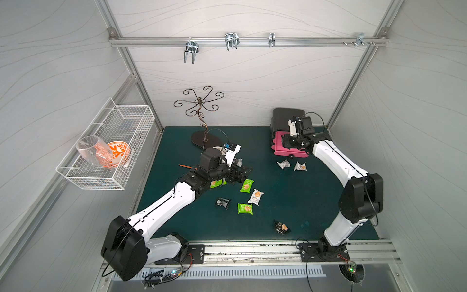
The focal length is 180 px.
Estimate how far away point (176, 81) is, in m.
1.01
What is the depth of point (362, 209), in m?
0.48
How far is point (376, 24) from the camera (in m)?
0.81
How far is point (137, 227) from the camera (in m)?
0.42
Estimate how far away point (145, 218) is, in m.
0.44
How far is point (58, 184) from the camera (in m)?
0.53
